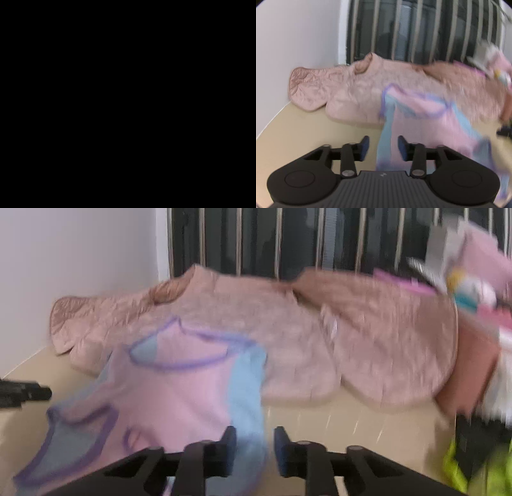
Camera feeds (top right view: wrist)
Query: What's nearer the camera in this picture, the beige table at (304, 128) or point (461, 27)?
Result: beige table at (304, 128)
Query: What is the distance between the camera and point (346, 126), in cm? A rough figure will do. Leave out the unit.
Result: 27
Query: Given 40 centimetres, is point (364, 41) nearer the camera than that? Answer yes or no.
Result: no
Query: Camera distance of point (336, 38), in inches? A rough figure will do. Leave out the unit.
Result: 27
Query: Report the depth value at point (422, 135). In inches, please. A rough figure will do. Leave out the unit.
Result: 10
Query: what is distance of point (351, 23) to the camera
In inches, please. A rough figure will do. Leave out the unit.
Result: 26
